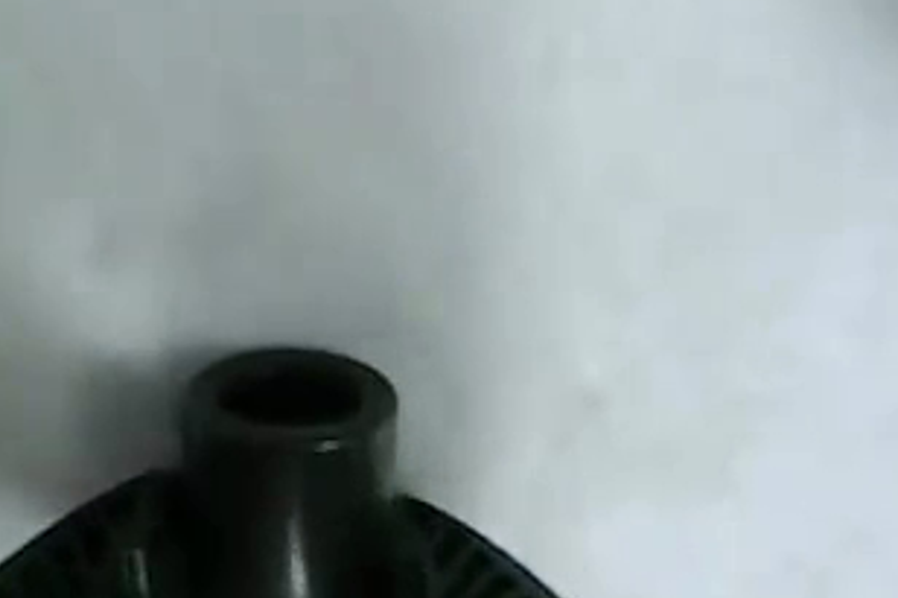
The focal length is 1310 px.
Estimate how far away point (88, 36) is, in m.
0.136
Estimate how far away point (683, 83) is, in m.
0.137
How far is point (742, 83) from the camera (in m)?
0.137
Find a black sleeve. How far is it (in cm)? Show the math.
Position in the image: (290, 573)
Edge pixels: (170, 567), (395, 567)
Size in pixels = 395 - 170 = 225 px
Actual size ≈ 2.3 cm
Distance from the camera = focal length * actual size / size in pixels = 1310 * 2.3 / 225 = 13.4 cm
